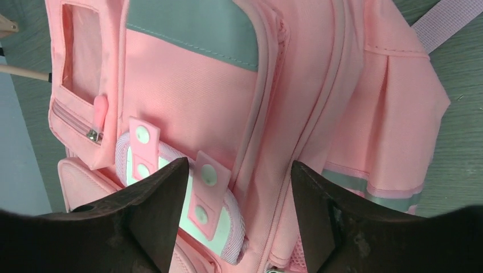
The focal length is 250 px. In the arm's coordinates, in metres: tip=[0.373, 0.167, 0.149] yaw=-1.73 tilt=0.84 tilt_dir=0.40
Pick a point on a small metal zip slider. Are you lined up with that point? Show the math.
Small metal zip slider: at (101, 104)
Where the gripper would land if lowered straight down: (237, 165)
Gap right in the picture ≈ -0.120 m
Gap up in the picture ≈ 0.032 m
Picture right, in the arm's axes = (cos(yaw), sin(yaw)) = (cos(-1.73), sin(-1.73)) = (-0.159, -0.987)
Picture up, in the arm's axes = (-sin(yaw), cos(yaw)) = (0.987, -0.159)
Move = gap right × picture right + gap up × picture up = -0.120 × (-0.159, -0.987) + 0.032 × (0.987, -0.159) = (0.051, 0.113) m
Target = tip + move = (0.373, 0.167) + (0.051, 0.113) = (0.424, 0.280) m
Distance to move = √(0.051² + 0.113²) = 0.124 m
Lined up (within 0.02 m)? 0.124 ≥ 0.02, so no
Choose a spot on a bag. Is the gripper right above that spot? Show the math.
Bag: at (247, 85)
Where the gripper would land if lowered straight down: (237, 165)
Gap right in the picture ≈ 0.012 m
Gap up in the picture ≈ 0.047 m
Picture right, in the arm's axes = (cos(yaw), sin(yaw)) = (cos(-1.73), sin(-1.73)) = (-0.159, -0.987)
Picture up, in the arm's axes = (-sin(yaw), cos(yaw)) = (0.987, -0.159)
Move = gap right × picture right + gap up × picture up = 0.012 × (-0.159, -0.987) + 0.047 × (0.987, -0.159) = (0.044, -0.019) m
Target = tip + move = (0.373, 0.167) + (0.044, -0.019) = (0.417, 0.148) m
Distance to move = √(0.044² + (-0.019)²) = 0.048 m
Lined up (within 0.02 m)? 0.048 ≥ 0.02, so no
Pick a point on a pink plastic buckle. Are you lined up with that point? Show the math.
Pink plastic buckle: at (212, 176)
Where the gripper would land if lowered straight down: (237, 165)
Gap right in the picture ≈ -0.008 m
Gap up in the picture ≈ -0.003 m
Picture right, in the arm's axes = (cos(yaw), sin(yaw)) = (cos(-1.73), sin(-1.73)) = (-0.159, -0.987)
Picture up, in the arm's axes = (-sin(yaw), cos(yaw)) = (0.987, -0.159)
Move = gap right × picture right + gap up × picture up = -0.008 × (-0.159, -0.987) + (-0.003) × (0.987, -0.159) = (-0.002, 0.008) m
Target = tip + move = (0.373, 0.167) + (-0.002, 0.008) = (0.371, 0.175) m
Distance to move = √((-0.002)² + 0.008²) = 0.008 m
Lined up (within 0.02 m)? 0.008 < 0.02, so yes
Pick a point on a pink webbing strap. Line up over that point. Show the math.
Pink webbing strap: at (450, 15)
Where the gripper would land if lowered straight down: (237, 165)
Gap right in the picture ≈ 0.108 m
Gap up in the picture ≈ 0.101 m
Picture right, in the arm's axes = (cos(yaw), sin(yaw)) = (cos(-1.73), sin(-1.73)) = (-0.159, -0.987)
Picture up, in the arm's axes = (-sin(yaw), cos(yaw)) = (0.987, -0.159)
Move = gap right × picture right + gap up × picture up = 0.108 × (-0.159, -0.987) + 0.101 × (0.987, -0.159) = (0.083, -0.123) m
Target = tip + move = (0.373, 0.167) + (0.083, -0.123) = (0.456, 0.044) m
Distance to move = √(0.083² + (-0.123)²) = 0.148 m
Lined up to begin with (within 0.02 m)? 0.148 ≥ 0.02, so no
